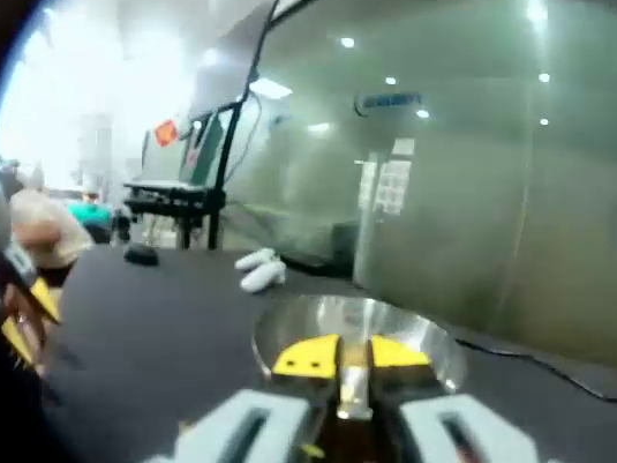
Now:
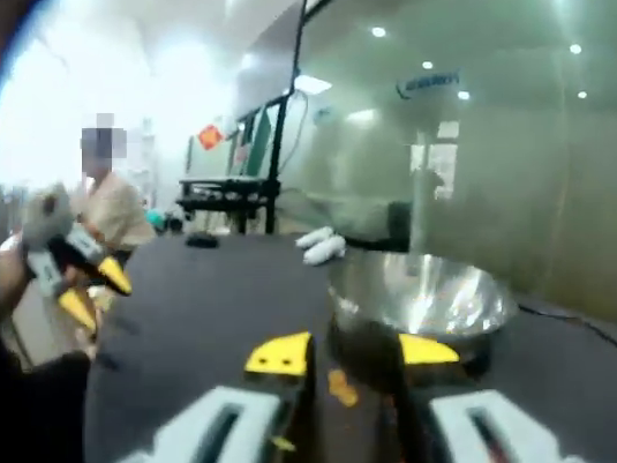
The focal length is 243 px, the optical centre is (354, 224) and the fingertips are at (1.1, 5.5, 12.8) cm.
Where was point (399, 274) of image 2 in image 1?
[337, 321]
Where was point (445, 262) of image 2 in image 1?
[389, 310]
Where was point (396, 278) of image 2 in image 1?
[333, 326]
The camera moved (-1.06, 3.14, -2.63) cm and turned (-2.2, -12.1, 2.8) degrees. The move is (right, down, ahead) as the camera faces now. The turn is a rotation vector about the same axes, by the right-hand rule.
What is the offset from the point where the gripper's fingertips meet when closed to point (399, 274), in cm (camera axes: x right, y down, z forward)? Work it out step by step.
Same point in image 1: (337, 321)
Lens distortion: too large to triangulate
Estimated depth: about 31.5 cm
Right of the camera: about 6.0 cm
Down from the camera: about 6.6 cm
From the fingertips = (right, down, depth) - fingertips = (6.0, 6.6, 31.5) - (1.1, 5.5, 12.8) = (4.9, 1.1, 18.7) cm
Is that point where the fingertips would close? no
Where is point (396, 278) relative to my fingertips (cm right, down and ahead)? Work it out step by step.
Same point in image 1: (333, 326)
Lens distortion: too large to triangulate
Estimated depth: about 31.0 cm
Right of the camera: about 5.4 cm
Down from the camera: about 7.1 cm
From the fingertips = (right, down, depth) - fingertips = (5.4, 7.1, 31.0) - (1.1, 5.5, 12.8) = (4.3, 1.6, 18.2) cm
Is that point where the fingertips would close? no
